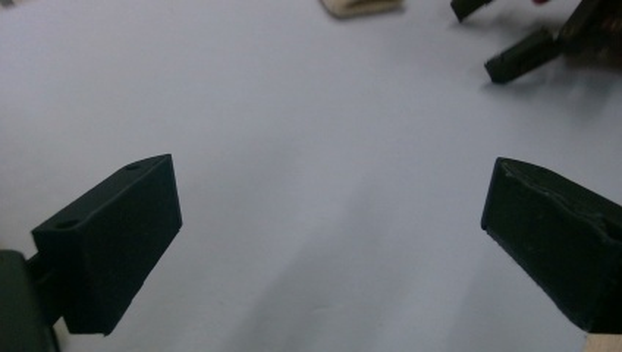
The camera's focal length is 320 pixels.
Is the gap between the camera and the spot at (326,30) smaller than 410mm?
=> Yes
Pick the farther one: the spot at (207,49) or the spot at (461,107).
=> spot at (207,49)
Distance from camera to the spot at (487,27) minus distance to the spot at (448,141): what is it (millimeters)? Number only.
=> 76
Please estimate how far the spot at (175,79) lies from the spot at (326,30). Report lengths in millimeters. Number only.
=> 128
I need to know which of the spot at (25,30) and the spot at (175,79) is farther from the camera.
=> spot at (25,30)
